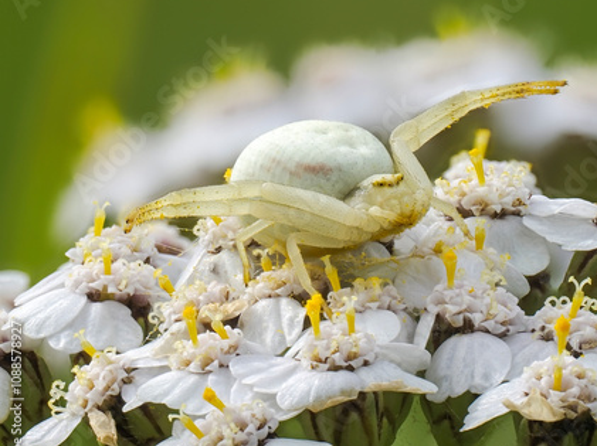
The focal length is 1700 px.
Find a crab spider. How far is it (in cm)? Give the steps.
Position in the image: (331, 183)
Edges: (126, 225), (560, 85)
Size in the image = sqrt((560 - 126)^2 + (225 - 85)^2) = 456 px
Physical size ≈ 1.7 cm
Depth = focal length * physical size / size in the image = 1700 * 1.7 / 456 = 6.3 cm
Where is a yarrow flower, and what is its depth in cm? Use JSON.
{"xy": [81, 402], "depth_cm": 6.1}
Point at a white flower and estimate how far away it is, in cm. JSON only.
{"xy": [333, 368], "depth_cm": 5.8}
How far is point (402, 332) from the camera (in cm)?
6.1
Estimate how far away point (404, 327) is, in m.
0.061
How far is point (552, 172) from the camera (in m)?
0.080
